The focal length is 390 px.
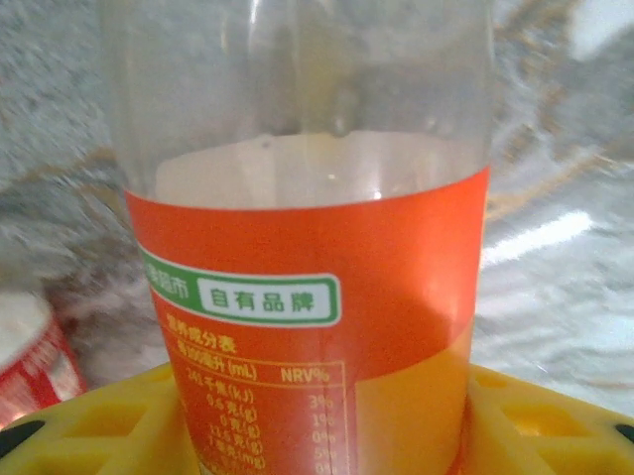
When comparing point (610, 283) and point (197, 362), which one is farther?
point (610, 283)

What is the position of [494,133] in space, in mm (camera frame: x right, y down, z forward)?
(44, -26, 96)

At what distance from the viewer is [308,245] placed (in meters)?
0.047

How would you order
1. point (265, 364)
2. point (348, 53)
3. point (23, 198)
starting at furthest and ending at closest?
1. point (23, 198)
2. point (348, 53)
3. point (265, 364)

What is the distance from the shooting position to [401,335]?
0.176 ft

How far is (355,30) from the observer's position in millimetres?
89

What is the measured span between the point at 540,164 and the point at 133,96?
10.4cm

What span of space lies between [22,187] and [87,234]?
2.1 centimetres

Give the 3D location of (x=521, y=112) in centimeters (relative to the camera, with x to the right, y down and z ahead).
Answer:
(5.0, -3.1, 9.4)

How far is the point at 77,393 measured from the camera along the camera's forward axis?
0.112 m

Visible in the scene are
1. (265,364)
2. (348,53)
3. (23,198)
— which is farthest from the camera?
(23,198)

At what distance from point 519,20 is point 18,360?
14.0 cm

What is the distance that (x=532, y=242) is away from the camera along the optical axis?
4.24 inches

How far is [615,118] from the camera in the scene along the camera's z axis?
94mm

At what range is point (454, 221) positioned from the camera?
53 millimetres

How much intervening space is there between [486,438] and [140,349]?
111 mm

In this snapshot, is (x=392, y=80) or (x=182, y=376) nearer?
(x=182, y=376)

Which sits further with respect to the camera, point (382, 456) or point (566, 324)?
point (566, 324)

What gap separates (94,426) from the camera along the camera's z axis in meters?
0.068

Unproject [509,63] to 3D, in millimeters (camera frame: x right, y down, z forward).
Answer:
(45, -41, 90)

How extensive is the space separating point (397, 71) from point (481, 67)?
0.065ft

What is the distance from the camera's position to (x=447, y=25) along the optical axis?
8.8 centimetres

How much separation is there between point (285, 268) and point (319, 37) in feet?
0.215
